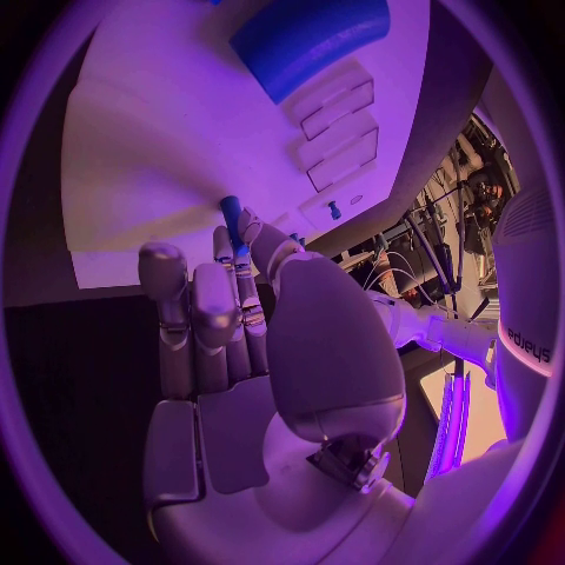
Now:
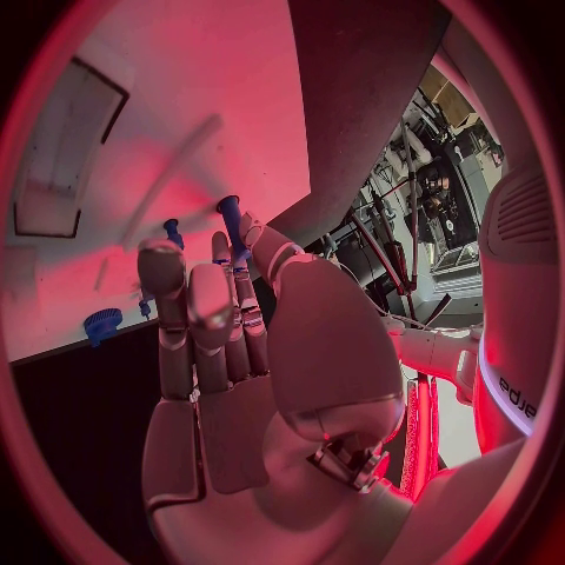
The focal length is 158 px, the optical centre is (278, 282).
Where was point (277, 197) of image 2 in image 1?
[372, 199]
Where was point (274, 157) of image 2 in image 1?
[381, 179]
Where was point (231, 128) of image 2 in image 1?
[374, 167]
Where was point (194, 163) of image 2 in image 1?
[357, 178]
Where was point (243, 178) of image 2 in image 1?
[366, 188]
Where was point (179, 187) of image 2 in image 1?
[346, 187]
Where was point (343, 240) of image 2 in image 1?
[394, 240]
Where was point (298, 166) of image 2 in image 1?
[388, 183]
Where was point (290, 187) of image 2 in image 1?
[380, 194]
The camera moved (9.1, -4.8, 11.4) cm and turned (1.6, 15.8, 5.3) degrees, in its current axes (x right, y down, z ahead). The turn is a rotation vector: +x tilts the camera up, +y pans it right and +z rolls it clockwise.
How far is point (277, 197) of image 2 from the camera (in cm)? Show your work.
Same point in image 1: (372, 199)
Lens distortion: too large to triangulate
Depth ≈ 17.8 cm
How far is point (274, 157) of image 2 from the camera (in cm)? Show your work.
Same point in image 1: (381, 179)
Lens distortion: too large to triangulate
Depth ≈ 11.8 cm
